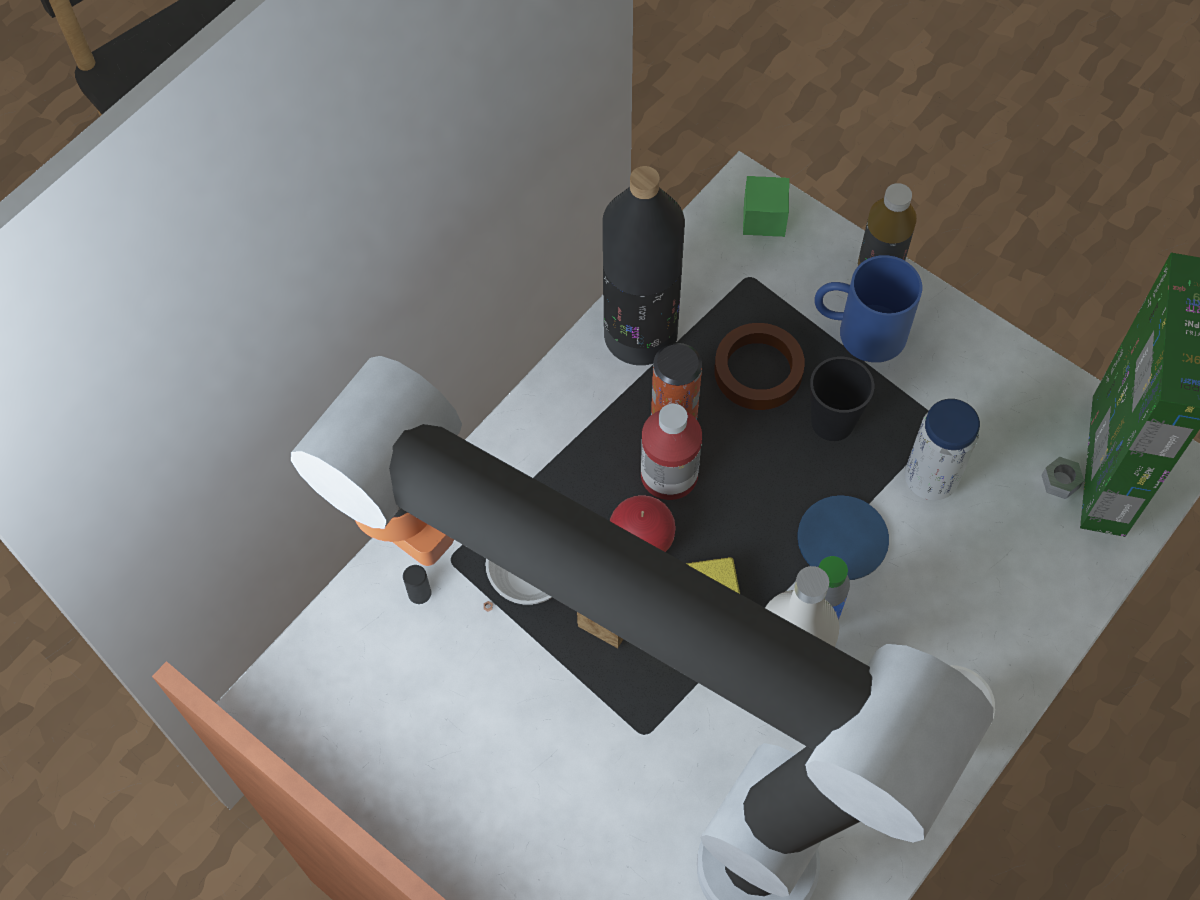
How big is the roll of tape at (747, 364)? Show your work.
Real size ≈ 10.2 cm
Opposite edges: (715, 359), (802, 373)
Size in the image = √((802 − 715)² + (373 − 359)²) = 88 px
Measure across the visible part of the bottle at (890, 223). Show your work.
Real size ≈ 8.8 cm
Opposite edges: (883, 254), (901, 184)
Size in the image = √((901 − 883)² + (254 − 184)²) = 72 px
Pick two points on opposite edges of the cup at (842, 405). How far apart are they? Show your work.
Real size ≈ 9.4 cm
Opposite edges: (842, 357), (842, 439)
Size in the image = 439 − 357 = 82 px
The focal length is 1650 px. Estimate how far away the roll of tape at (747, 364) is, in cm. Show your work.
Distance = focal length × real size ÷ size in the image = 1650 × 10.2 ÷ 88 = 191.2 cm
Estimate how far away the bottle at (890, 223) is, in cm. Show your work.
Distance = focal length × real size ÷ size in the image = 1650 × 8.8 ÷ 72 = 201.7 cm
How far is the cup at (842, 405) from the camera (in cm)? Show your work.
Distance = focal length × real size ÷ size in the image = 1650 × 9.4 ÷ 82 = 189.1 cm
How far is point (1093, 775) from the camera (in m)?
2.536
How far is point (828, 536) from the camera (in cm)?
183.9
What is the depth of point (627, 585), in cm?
119.4
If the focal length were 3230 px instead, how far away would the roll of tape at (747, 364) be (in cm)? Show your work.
Distance = focal length × real size ÷ size in the image = 3230 × 10.2 ÷ 88 = 374.4 cm
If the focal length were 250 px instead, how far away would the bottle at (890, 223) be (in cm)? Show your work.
Distance = focal length × real size ÷ size in the image = 250 × 8.8 ÷ 72 = 30.6 cm
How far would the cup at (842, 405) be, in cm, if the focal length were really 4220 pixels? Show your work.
Distance = focal length × real size ÷ size in the image = 4220 × 9.4 ÷ 82 = 483.8 cm
